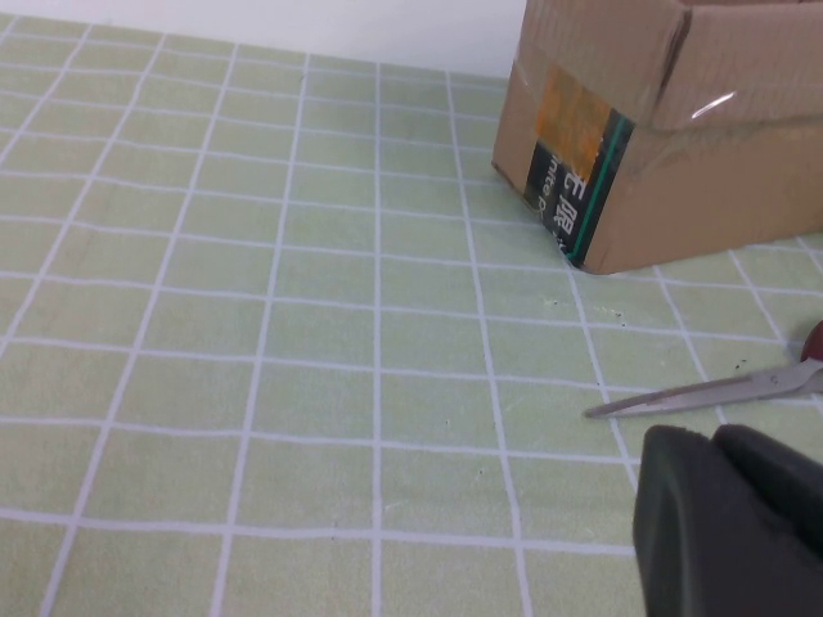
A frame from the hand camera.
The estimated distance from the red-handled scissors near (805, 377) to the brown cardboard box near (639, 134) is 12.9 centimeters.
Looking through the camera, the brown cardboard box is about 33.8 centimeters away.
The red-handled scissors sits 34.3 centimeters from the camera.
